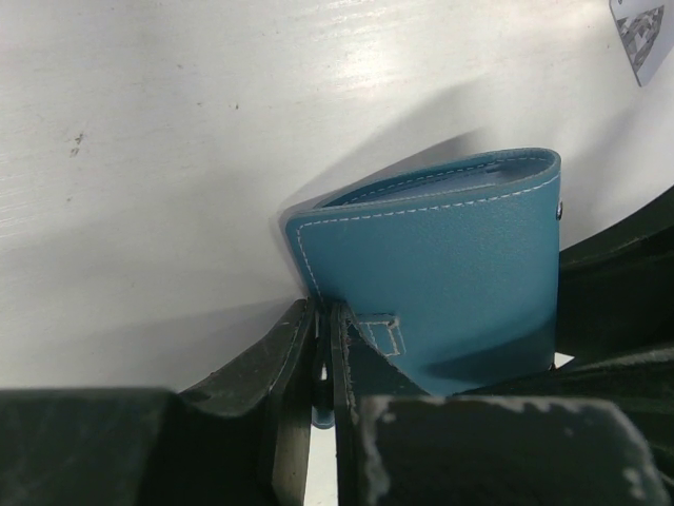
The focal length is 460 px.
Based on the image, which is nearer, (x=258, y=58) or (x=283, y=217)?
(x=258, y=58)

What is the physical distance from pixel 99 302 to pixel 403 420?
106mm

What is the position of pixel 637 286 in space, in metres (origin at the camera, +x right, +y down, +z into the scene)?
(0.107, 0.012, 0.160)

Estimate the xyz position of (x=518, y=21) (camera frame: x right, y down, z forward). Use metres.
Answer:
(0.059, -0.075, 0.148)

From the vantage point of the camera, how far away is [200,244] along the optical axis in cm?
12.3

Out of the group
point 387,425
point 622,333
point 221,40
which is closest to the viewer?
point 387,425

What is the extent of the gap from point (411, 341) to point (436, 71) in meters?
0.085

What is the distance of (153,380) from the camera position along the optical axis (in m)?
0.133

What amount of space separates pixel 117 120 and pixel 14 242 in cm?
3.5

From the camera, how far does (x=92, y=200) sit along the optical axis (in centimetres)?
10.5

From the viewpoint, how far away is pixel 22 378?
11.4cm

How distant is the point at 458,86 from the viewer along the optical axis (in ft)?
0.480

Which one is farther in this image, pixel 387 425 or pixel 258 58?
pixel 258 58

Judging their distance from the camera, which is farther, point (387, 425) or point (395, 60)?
point (395, 60)

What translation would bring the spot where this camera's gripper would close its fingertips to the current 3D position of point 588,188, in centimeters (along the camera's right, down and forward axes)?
(12.1, -4.8, 6.2)

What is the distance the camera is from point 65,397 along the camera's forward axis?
1.32 inches

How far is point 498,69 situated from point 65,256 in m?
0.140

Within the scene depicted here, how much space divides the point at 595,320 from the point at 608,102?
93 mm

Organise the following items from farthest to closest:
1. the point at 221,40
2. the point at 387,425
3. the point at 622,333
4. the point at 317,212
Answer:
the point at 622,333
the point at 317,212
the point at 221,40
the point at 387,425

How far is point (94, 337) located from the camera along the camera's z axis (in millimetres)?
119

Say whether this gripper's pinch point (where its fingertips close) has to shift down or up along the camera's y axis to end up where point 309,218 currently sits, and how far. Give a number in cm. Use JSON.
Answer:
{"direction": "up", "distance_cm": 2.8}

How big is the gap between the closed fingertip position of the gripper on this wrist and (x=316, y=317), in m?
0.022

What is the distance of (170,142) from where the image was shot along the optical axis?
4.28 inches

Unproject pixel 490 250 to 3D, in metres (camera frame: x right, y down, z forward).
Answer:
(0.043, -0.001, 0.129)

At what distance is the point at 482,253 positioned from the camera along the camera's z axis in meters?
0.130

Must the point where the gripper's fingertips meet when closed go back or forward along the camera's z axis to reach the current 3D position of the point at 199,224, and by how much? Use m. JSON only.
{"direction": "back", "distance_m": 0.029}

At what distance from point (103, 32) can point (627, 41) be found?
7.45 inches
